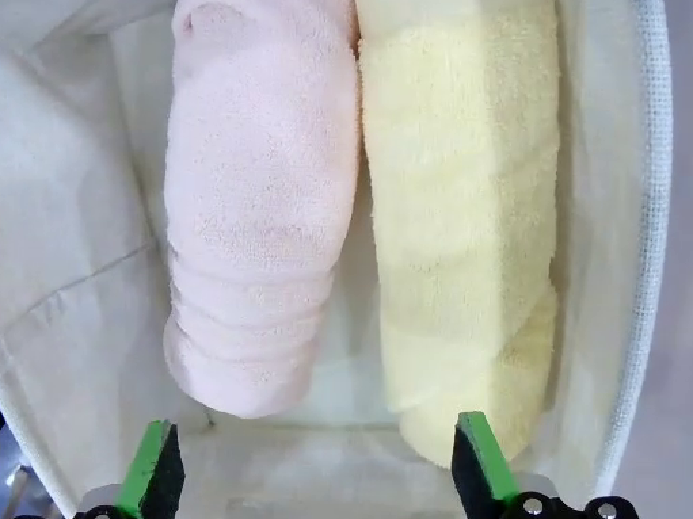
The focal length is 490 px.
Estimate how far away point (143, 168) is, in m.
0.249
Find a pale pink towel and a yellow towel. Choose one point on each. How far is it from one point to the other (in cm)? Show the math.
Pale pink towel: pixel (263, 218), depth: about 18.3 cm
Yellow towel: pixel (460, 218), depth: about 16.5 cm
Gap in the image plane: about 7.0 cm
Depth gap = 18.3 - 16.5 = 1.8 cm
Distance = sqrt(gap in the image plane^2 + depth gap^2) = sqrt(7.0^2 + 1.8^2) = 7.2 cm
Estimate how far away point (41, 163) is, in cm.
18.4
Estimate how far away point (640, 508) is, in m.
0.300
